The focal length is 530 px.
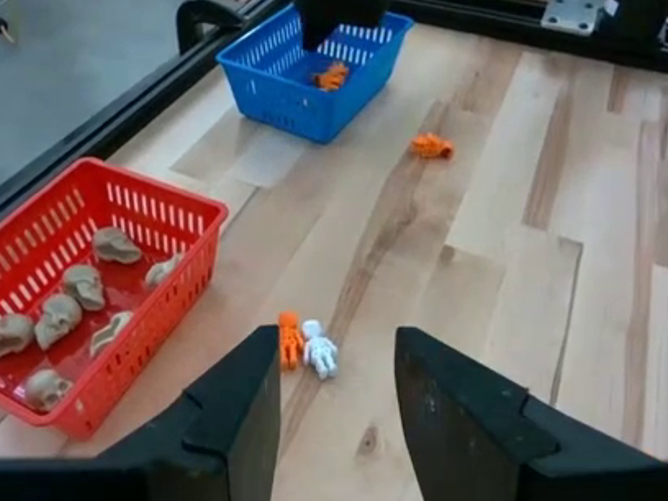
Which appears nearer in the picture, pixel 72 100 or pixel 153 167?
pixel 153 167

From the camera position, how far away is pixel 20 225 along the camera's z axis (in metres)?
0.296

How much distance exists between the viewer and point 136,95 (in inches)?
17.68

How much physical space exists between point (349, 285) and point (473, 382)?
263 mm

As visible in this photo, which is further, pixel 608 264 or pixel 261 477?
pixel 608 264

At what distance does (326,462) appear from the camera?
265mm

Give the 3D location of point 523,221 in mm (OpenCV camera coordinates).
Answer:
(134, -20, 393)

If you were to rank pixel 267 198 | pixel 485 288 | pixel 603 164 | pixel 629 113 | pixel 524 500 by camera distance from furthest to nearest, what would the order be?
pixel 629 113
pixel 603 164
pixel 267 198
pixel 485 288
pixel 524 500

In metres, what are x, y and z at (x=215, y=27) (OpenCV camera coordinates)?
(-0.128, -0.238, 0.558)

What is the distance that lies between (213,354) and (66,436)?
0.088m

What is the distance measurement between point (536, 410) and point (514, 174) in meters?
0.383

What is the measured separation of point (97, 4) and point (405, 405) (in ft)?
9.781

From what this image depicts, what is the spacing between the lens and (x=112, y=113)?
43.0 centimetres

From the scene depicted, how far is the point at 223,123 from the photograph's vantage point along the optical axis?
18.11 inches

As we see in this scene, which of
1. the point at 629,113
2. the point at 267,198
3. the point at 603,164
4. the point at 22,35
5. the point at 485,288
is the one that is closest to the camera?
the point at 485,288

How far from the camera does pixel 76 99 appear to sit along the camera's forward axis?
1976 millimetres

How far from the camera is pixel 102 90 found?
2.019 metres

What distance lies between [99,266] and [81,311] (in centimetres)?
4.3

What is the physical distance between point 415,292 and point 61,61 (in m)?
2.339

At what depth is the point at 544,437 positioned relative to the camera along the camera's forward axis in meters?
0.065

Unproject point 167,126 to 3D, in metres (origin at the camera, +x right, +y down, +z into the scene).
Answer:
(-0.146, -0.108, 0.453)

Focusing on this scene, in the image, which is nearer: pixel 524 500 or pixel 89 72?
pixel 524 500

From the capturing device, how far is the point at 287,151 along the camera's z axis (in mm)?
437
